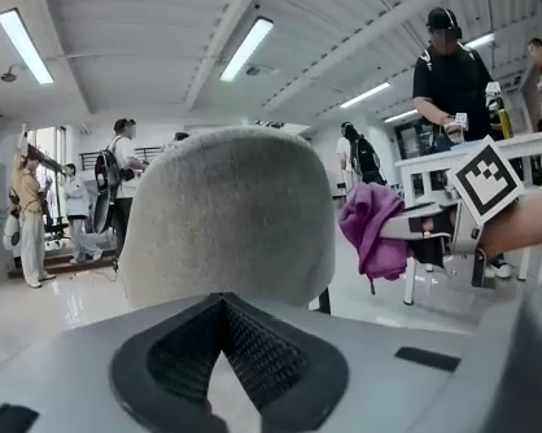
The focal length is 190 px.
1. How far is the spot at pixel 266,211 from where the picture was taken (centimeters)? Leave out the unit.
23.2
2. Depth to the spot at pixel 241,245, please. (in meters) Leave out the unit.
0.232
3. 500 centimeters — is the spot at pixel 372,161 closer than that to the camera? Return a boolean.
true
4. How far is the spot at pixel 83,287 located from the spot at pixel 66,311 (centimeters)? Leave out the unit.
60.9
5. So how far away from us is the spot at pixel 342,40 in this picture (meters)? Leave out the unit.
2.497
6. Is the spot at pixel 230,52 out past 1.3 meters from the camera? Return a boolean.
true
